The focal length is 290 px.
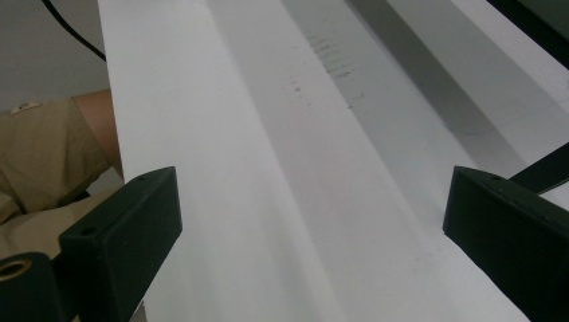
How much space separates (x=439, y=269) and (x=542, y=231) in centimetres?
23.8

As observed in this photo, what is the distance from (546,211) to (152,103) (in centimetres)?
37.4

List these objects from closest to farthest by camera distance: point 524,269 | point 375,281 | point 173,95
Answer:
point 524,269
point 375,281
point 173,95

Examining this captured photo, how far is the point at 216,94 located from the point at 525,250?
1.119ft

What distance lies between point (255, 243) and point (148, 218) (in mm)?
211

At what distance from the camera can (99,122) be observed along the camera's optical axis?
1.716 feet

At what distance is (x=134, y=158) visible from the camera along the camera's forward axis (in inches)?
12.71

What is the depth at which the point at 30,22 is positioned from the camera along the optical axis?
1422 millimetres

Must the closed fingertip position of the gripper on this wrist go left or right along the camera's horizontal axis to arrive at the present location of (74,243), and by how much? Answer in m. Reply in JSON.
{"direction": "left", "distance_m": 0.050}

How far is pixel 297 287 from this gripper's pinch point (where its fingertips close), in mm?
181

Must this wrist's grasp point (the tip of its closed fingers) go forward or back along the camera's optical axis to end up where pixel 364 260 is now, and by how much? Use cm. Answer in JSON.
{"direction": "forward", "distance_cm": 15.8}

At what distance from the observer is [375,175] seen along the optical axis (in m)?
0.310

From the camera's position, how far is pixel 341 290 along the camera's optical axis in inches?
10.16

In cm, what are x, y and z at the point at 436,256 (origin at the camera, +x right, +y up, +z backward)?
(14.4, -9.1, -27.3)

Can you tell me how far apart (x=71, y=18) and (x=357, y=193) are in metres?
1.740

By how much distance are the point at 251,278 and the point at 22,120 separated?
1.642 feet

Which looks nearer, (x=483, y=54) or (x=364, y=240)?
(x=364, y=240)

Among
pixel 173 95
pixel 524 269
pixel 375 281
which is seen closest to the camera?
pixel 524 269

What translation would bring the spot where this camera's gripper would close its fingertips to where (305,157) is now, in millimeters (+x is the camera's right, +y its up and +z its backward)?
(14, 10, -206)

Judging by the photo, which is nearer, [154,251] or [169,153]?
[154,251]

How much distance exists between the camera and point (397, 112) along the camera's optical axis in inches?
13.70

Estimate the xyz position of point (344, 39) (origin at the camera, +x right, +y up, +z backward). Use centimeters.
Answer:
(8.5, 17.1, -41.0)

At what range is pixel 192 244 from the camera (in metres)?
0.275

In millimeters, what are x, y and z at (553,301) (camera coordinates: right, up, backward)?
(59, -31, -64)

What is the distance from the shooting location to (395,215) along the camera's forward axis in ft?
0.953

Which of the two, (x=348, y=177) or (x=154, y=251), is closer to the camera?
(x=154, y=251)

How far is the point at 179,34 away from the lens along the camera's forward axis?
1.378 ft
